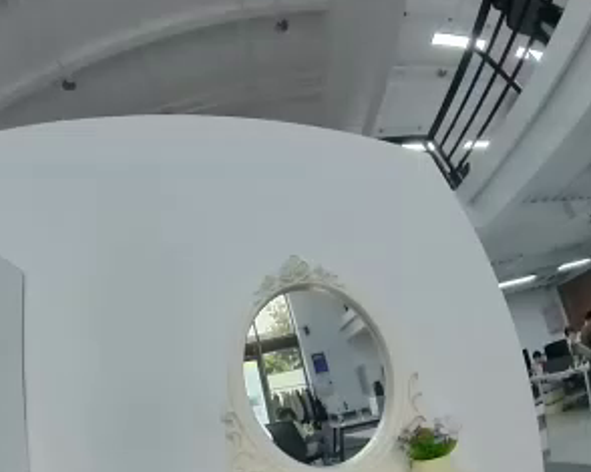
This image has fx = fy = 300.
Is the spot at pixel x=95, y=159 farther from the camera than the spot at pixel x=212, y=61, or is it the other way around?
spot at pixel x=212, y=61
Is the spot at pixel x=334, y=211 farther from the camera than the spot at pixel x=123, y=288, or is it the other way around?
spot at pixel x=334, y=211
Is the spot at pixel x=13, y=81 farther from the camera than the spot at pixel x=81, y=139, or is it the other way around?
spot at pixel x=13, y=81
